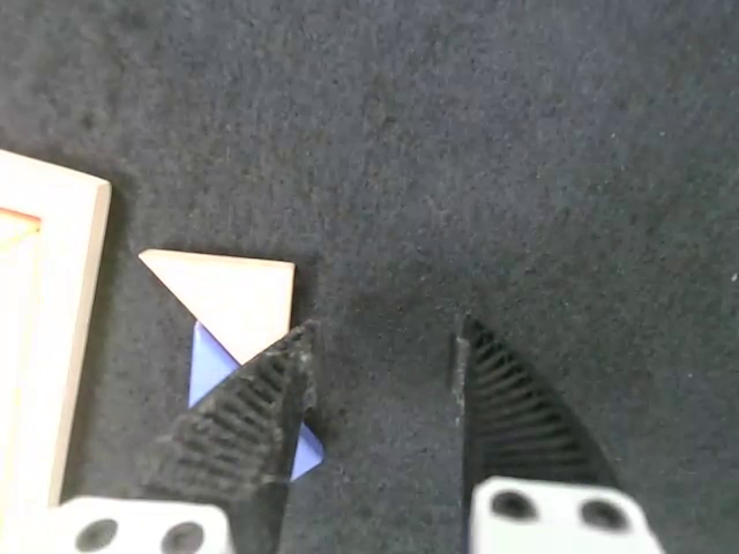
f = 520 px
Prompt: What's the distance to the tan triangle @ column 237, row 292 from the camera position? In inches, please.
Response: 5.0

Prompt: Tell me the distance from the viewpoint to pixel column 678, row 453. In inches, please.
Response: 5.8

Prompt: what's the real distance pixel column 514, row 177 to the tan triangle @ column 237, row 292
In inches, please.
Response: 2.8

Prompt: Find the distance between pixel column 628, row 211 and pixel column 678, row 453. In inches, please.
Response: 2.9

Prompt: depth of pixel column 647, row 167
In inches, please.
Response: 5.0

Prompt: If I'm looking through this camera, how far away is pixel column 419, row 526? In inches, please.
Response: 5.9

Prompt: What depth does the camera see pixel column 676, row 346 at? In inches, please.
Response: 5.5

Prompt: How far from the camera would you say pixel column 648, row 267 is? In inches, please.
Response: 5.3

